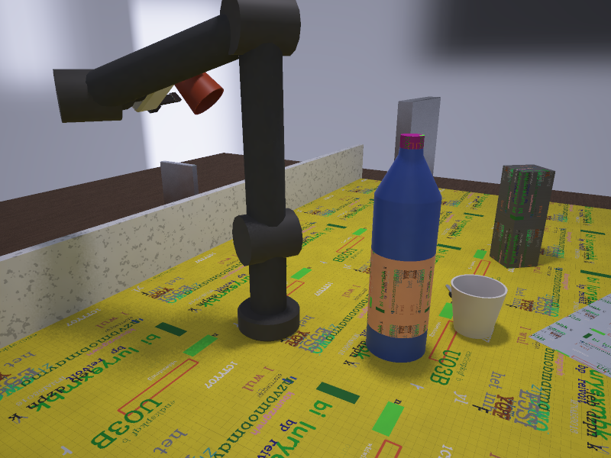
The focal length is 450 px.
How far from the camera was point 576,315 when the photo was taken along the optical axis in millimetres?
754

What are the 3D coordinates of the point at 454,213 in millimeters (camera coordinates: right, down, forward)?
(436, -46, 1304)

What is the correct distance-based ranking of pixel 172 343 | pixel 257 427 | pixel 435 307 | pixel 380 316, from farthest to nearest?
pixel 435 307 → pixel 172 343 → pixel 380 316 → pixel 257 427

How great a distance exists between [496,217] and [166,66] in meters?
0.725

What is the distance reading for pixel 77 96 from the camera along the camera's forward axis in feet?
2.045

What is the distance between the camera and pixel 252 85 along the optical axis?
0.577 meters

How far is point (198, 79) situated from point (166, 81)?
27.1 cm

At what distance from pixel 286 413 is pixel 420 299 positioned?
0.747 feet

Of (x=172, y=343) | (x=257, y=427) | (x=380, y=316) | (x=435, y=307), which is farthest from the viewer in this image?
(x=435, y=307)

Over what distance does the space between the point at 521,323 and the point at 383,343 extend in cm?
26.4

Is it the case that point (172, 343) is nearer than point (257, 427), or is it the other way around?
point (257, 427)

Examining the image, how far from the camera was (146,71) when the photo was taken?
60.3cm

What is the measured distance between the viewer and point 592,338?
68.9 centimetres

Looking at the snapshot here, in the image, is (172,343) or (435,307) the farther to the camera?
(435,307)

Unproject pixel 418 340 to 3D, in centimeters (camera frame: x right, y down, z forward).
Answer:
(15.9, 15.5, 62.5)

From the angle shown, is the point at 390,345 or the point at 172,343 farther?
the point at 172,343

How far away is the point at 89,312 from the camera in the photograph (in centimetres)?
75.7

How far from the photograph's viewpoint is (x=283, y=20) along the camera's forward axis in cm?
55.6

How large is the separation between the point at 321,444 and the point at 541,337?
15.96 inches

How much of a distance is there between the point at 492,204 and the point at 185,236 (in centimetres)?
95.5

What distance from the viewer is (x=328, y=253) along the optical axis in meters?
1.012

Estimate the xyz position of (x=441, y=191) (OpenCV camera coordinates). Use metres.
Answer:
(0.472, -0.131, 1.549)

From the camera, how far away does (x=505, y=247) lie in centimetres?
93.7
